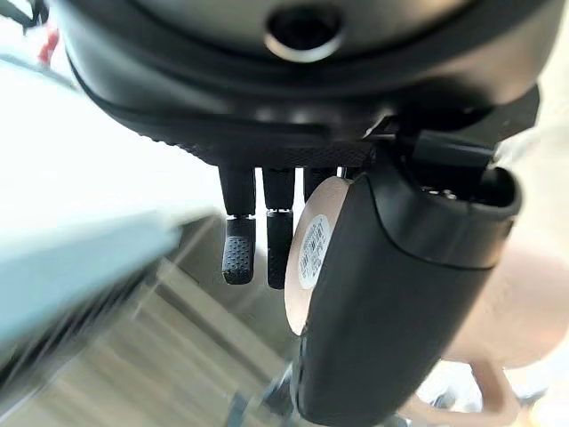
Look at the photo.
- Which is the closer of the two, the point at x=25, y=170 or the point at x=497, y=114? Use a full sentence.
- Of the point at x=25, y=170 and the point at x=497, y=114, the lower depth value goes to the point at x=497, y=114.
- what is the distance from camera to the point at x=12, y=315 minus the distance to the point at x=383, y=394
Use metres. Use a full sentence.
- Depth-wise, the point at x=12, y=315 exceeds the point at x=383, y=394 by 0.025 meters.
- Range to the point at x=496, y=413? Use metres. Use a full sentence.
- The distance from the camera to the point at x=496, y=413 comes out to 0.092 meters.
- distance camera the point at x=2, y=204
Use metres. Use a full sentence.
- Along the camera's viewing axis, the point at x=2, y=204 is 0.131 meters out.
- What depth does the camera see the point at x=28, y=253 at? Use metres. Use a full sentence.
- Looking through the camera, the point at x=28, y=253 is about 0.124 meters away.
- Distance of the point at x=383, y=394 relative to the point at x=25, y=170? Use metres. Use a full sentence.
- The 3D distance between the point at x=25, y=170 and the point at x=383, y=394 comes to 0.207 meters.
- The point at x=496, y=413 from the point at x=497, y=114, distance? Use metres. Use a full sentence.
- Between the point at x=496, y=413 and the point at x=497, y=114, the distance is 0.100 meters.
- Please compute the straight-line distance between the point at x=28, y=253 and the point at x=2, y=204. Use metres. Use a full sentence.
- The distance separating the point at x=28, y=253 and the point at x=2, y=204 is roughly 0.032 meters.
